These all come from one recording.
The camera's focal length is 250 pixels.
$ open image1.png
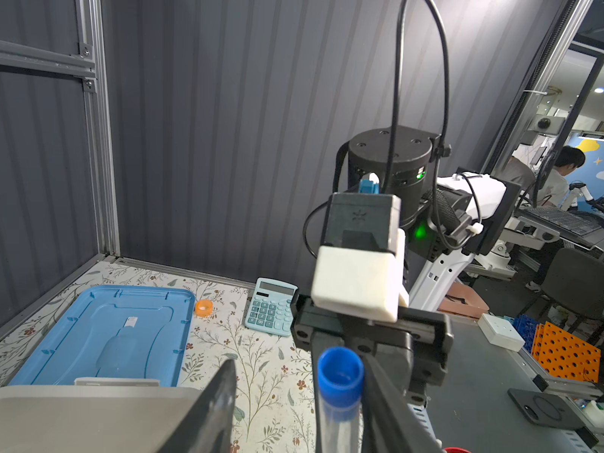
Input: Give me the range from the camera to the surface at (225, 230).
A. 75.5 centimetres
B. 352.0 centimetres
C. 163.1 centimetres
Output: A. 75.5 centimetres
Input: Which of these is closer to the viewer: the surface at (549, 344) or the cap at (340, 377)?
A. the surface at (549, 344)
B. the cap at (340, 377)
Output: B. the cap at (340, 377)
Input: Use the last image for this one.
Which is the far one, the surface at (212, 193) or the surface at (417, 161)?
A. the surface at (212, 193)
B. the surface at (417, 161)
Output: A. the surface at (212, 193)
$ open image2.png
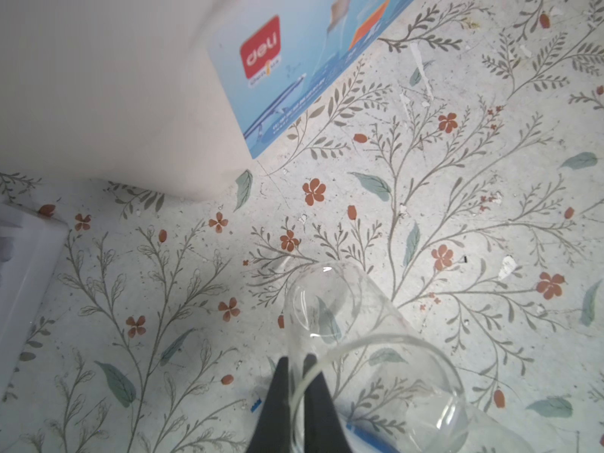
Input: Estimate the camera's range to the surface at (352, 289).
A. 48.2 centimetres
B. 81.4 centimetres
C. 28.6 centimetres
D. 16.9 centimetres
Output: D. 16.9 centimetres
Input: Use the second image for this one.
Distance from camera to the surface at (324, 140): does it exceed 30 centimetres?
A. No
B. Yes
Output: A. No
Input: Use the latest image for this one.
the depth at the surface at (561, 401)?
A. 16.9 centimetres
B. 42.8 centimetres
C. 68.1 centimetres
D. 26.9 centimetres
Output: A. 16.9 centimetres
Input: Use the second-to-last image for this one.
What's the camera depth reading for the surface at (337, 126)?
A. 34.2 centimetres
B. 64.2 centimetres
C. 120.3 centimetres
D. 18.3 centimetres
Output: B. 64.2 centimetres
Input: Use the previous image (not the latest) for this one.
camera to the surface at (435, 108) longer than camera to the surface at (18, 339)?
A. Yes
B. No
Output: A. Yes
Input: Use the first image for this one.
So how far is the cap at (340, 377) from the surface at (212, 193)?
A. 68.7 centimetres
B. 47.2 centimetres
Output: A. 68.7 centimetres
